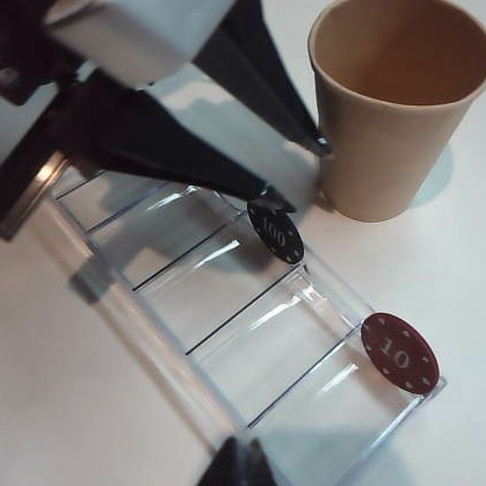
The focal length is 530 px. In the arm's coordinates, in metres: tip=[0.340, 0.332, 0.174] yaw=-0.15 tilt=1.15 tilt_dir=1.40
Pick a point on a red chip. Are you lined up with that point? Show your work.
Red chip: at (399, 352)
Where the gripper would land if it went straight down: below the picture
Gap right in the picture ≈ 0.057 m
Gap up in the picture ≈ 0.060 m
Picture right, in the arm's axes = (cos(yaw), sin(yaw)) = (cos(-0.15), sin(-0.15)) = (0.989, -0.149)
Picture up, in the arm's axes = (-sin(yaw), cos(yaw)) = (0.149, 0.989)
Move = gap right · picture right + gap up · picture up = 0.057 · (0.989, -0.149) + 0.060 · (0.149, 0.989) = (0.065, 0.051) m
Target = tip + move = (0.340, 0.332) + (0.065, 0.051) = (0.405, 0.383) m
Length of the move = √(0.065² + 0.051²) = 0.083 m
Lined up (within 0.02 m)? 0.083 ≥ 0.02, so no
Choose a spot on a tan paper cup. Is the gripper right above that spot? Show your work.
Tan paper cup: at (403, 60)
Where the gripper would land if it went straight down: below the picture
Gap right in the picture ≈ 0.062 m
Gap up in the picture ≈ 0.193 m
Picture right, in the arm's axes = (cos(yaw), sin(yaw)) = (cos(-0.15), sin(-0.15)) = (0.989, -0.149)
Picture up, in the arm's axes = (-sin(yaw), cos(yaw)) = (0.149, 0.989)
Move = gap right · picture right + gap up · picture up = 0.062 · (0.989, -0.149) + 0.193 · (0.149, 0.989) = (0.090, 0.182) m
Target = tip + move = (0.340, 0.332) + (0.090, 0.182) = (0.430, 0.514) m
Length of the move = √(0.090² + 0.182²) = 0.203 m
Lined up (within 0.02 m)? 0.203 ≥ 0.02, so no
